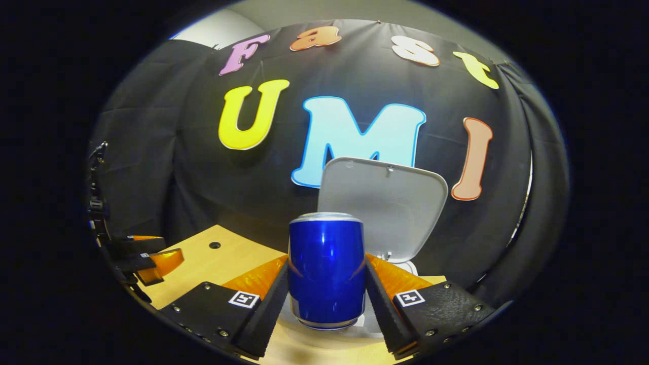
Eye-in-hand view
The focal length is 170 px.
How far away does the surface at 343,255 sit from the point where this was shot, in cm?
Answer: 10.6 centimetres.
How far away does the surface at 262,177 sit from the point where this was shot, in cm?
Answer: 46.8 centimetres.
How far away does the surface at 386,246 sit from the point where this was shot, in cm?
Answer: 21.6 centimetres.
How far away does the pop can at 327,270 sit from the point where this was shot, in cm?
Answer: 9.9 centimetres.
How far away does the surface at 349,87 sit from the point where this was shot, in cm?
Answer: 33.8 centimetres.
